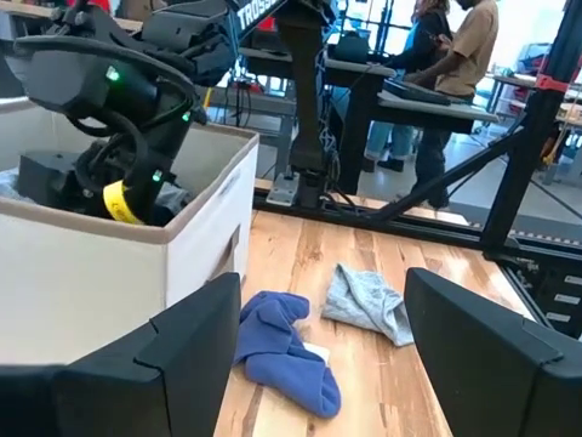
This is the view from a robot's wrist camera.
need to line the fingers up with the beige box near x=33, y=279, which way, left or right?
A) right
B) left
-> B
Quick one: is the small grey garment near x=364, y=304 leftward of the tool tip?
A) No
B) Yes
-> A
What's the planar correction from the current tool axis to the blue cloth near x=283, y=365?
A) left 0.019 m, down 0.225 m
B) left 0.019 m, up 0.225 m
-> A
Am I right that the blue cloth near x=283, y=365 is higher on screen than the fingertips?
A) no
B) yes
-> A
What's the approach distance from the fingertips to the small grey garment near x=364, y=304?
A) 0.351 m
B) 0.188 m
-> A
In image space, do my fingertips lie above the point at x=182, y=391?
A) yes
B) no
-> A
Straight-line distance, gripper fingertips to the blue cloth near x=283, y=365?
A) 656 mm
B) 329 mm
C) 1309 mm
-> B
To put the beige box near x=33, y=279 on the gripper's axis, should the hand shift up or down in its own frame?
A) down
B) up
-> A
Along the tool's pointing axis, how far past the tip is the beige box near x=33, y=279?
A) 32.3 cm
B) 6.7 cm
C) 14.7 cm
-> C
